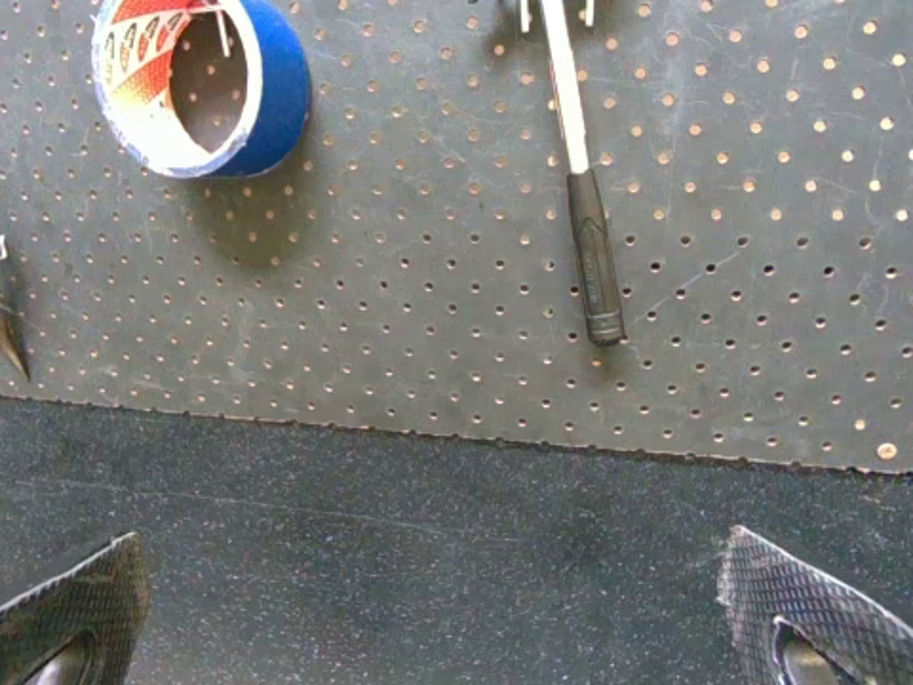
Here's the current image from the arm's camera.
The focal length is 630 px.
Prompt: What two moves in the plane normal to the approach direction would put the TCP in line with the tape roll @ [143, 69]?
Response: The horizontal and vertical correction to target the tape roll is 15.2 cm left and 5.0 cm up.

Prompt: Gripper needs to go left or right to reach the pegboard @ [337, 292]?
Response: Aligning the TCP with the pegboard requires a shift to the left.

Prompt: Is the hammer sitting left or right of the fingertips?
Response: The lateral correction needed for the hammer is to the right.

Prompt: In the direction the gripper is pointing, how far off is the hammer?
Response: The approach depth from the fingertips to the hammer is about 22.5 cm.

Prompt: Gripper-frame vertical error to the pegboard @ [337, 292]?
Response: The up/down offset of the pegboard @ [337, 292] from the tool axis, in the gripper frame, is 6.7 cm down.

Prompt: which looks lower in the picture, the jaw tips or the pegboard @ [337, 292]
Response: The jaw tips are lower in the picture.

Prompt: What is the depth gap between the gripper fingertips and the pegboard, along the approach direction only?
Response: Projected onto the approach axis, the distance from the fingertips to the pegboard comes to 25.5 cm.

